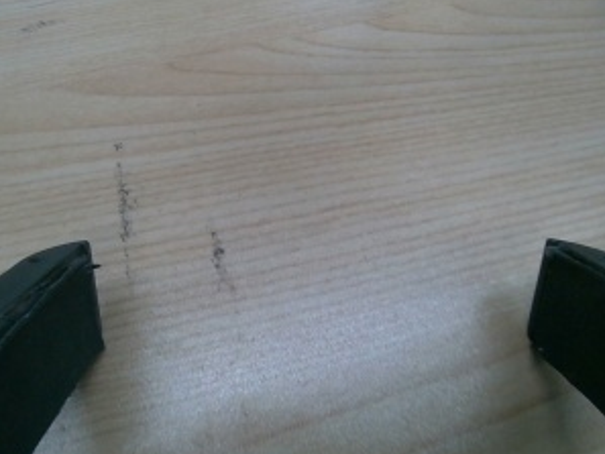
Let me know the depth of the surface at x=174, y=410.
A: 1.8 inches
B: 3.5 inches
B
Compare the surface at x=296, y=58 with the surface at x=108, y=400: which one is closer to the camera?
A: the surface at x=296, y=58
B: the surface at x=108, y=400
B
Identify the one closer to the camera: the surface at x=422, y=324 or the surface at x=74, y=265.
A: the surface at x=74, y=265
B: the surface at x=422, y=324
A
Looking at this photo, what's the depth of the surface at x=394, y=277?
A: 4.1 inches
B: 2.6 inches
C: 10.4 inches
D: 6.5 inches
A
Range to the surface at x=331, y=243?
A: 4.2 inches
B: 21.9 inches
C: 7.3 inches
D: 12.7 inches
A
